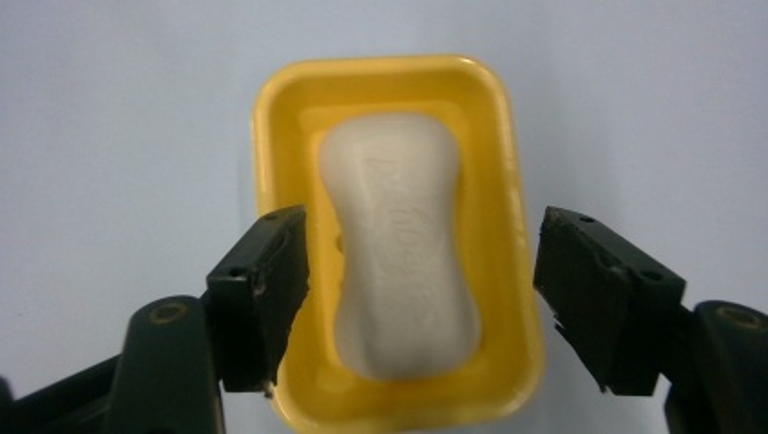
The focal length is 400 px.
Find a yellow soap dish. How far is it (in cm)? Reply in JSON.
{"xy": [279, 116], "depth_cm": 14.2}
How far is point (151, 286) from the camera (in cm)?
15.9
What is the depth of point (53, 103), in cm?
16.5
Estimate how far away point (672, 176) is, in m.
0.18
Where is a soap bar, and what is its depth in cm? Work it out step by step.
Pixel: (404, 245)
Edge pixels: (388, 113), (412, 378)
Span in pixels = sqrt((412 - 388)**2 + (378 - 113)**2) = 266 px
Actual span ~ 8.8 cm
Distance from the camera = focal length * actual span / span in pixels = 400 * 8.8 / 266 = 13.2 cm
